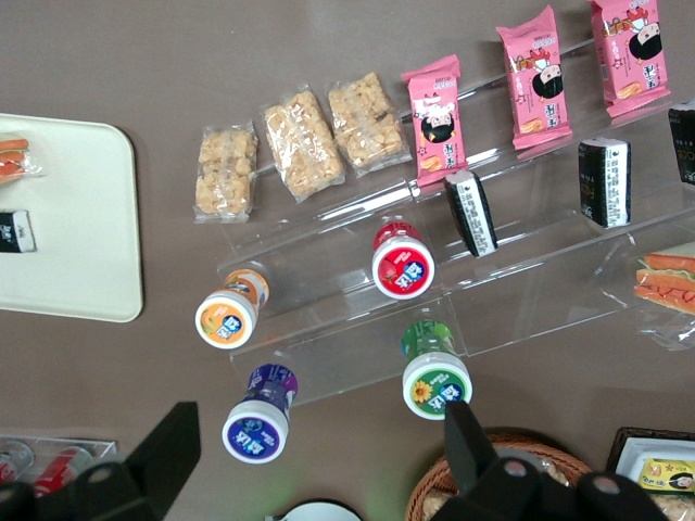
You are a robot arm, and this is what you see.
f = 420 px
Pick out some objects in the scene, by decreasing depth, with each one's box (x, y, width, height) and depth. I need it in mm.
clear acrylic display stand: [0, 435, 117, 48], 656 mm
brown wicker basket: [405, 433, 186, 88], 602 mm
white tray: [0, 114, 142, 208], 563 mm
clear acrylic display stand: [219, 41, 476, 362], 530 mm
small black box: [0, 211, 36, 42], 527 mm
packaged sandwich: [0, 134, 42, 51], 518 mm
packaged sandwich: [193, 122, 64, 102], 476 mm
packaged sandwich: [264, 86, 81, 116], 466 mm
packaged sandwich: [328, 72, 84, 105], 451 mm
pink snack package: [402, 55, 65, 132], 418 mm
pink snack package: [496, 5, 76, 145], 402 mm
pink snack package: [587, 0, 83, 117], 395 mm
small black box: [445, 170, 52, 87], 370 mm
small black box: [579, 138, 52, 90], 356 mm
packaged sandwich: [634, 242, 61, 73], 350 mm

